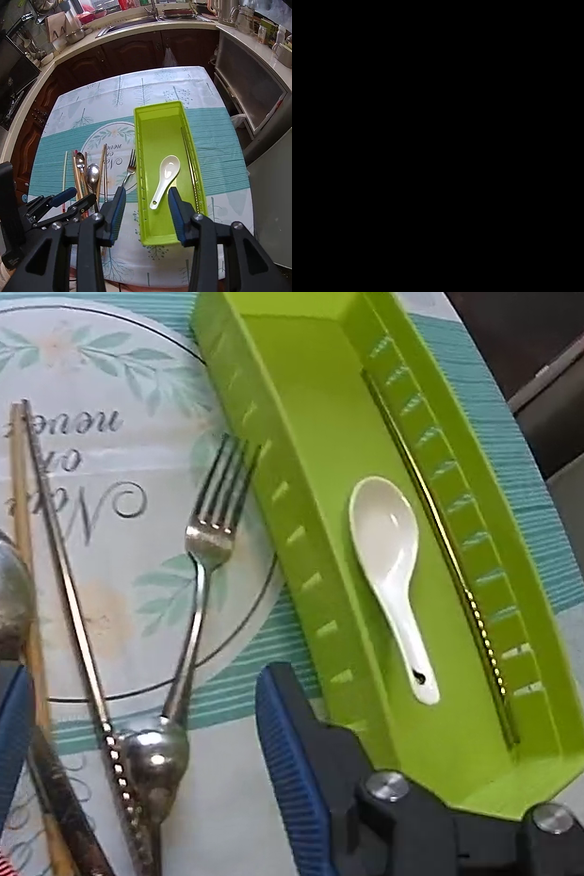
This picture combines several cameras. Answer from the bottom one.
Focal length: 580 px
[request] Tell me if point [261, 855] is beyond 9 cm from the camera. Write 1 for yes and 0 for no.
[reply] 1
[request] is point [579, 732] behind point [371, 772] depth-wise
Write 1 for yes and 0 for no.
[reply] 1
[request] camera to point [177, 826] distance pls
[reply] 20.1 cm
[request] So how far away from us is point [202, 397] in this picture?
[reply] 27.2 cm
